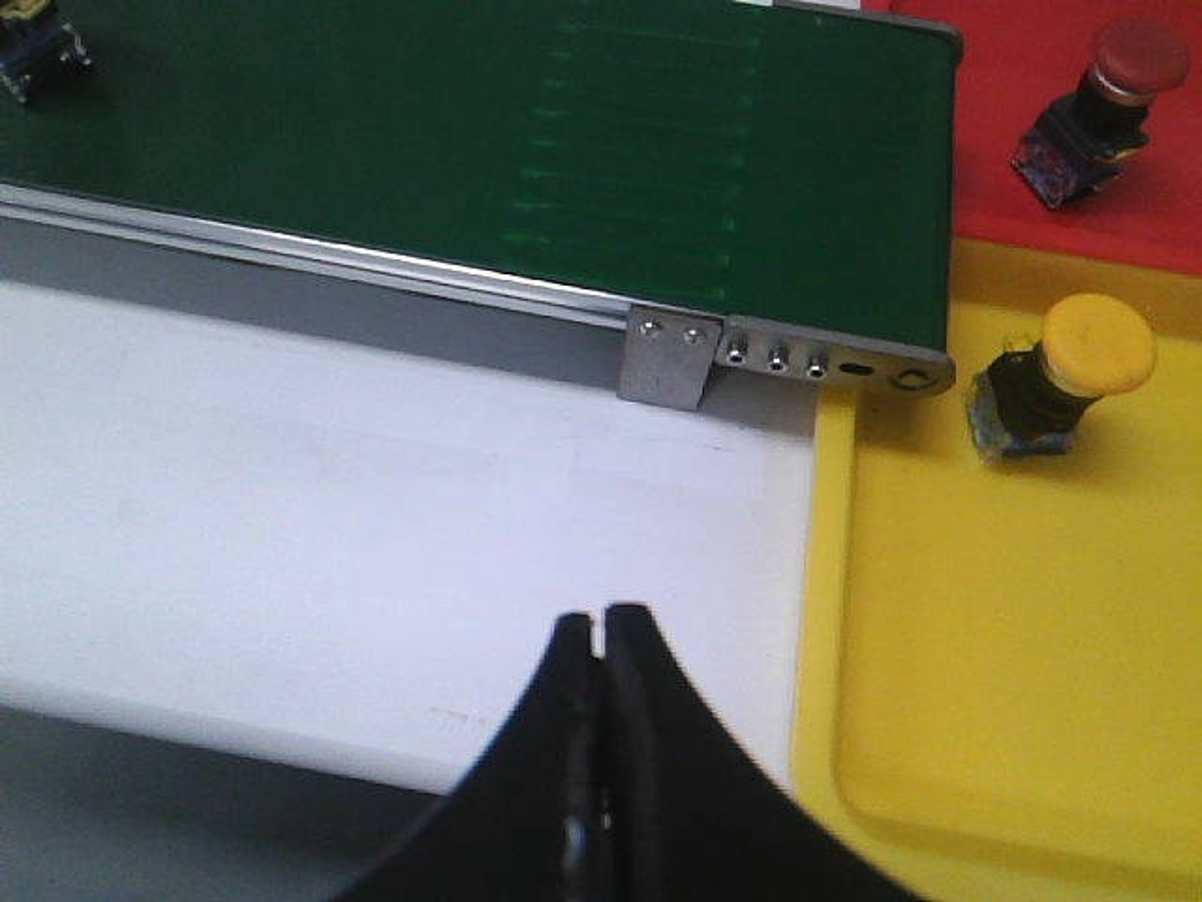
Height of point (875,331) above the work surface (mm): 70
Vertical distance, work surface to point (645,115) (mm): 71
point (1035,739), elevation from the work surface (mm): 0
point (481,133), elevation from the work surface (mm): 71
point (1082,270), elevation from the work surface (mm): 27
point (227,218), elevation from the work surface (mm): 71
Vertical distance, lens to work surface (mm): 340
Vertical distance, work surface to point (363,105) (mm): 71
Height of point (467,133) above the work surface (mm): 71
